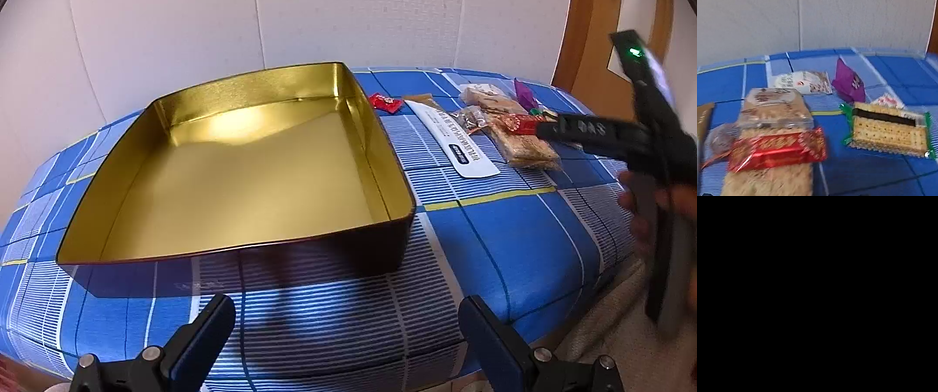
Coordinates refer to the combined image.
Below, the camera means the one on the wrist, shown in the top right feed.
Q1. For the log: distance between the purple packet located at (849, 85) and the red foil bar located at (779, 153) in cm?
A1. Roughly 13.7 cm in a straight line.

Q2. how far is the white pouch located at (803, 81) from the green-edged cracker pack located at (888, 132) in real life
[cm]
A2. roughly 14.1 cm

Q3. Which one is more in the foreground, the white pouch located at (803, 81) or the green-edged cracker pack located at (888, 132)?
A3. The green-edged cracker pack, by the look of it.

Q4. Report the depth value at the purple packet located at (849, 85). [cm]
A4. Around 25.9 cm.

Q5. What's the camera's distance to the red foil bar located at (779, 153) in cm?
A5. It's roughly 15.8 cm from the lens.

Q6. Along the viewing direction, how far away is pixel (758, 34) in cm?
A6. 40.3 cm.

